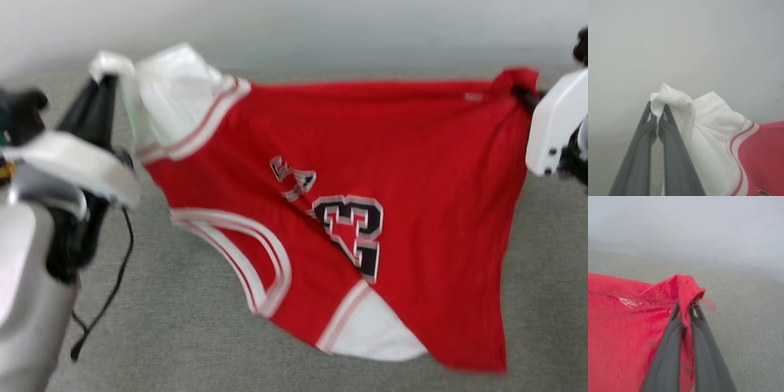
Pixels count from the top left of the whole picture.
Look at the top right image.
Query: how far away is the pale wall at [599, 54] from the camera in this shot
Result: The depth is 41.4 cm.
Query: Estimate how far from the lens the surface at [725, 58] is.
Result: Maybe 57.3 cm.
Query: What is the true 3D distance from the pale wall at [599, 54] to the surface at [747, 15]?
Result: It comes to 56.3 cm.
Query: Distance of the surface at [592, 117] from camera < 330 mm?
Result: no
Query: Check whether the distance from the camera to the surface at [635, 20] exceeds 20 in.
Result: no
